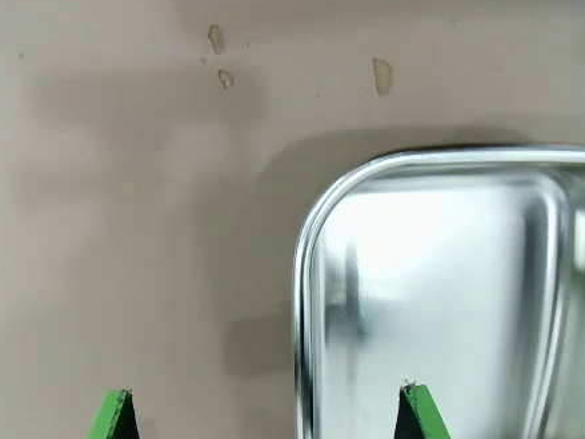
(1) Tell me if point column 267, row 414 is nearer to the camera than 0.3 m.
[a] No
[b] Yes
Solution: b
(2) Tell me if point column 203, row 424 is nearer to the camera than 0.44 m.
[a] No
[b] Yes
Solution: b
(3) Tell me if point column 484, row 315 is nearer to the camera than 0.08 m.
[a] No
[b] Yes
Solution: a
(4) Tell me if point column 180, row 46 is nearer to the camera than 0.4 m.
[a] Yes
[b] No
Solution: a
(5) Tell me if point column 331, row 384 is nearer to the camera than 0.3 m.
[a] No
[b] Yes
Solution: b
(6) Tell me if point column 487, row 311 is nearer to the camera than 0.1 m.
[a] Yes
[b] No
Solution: b
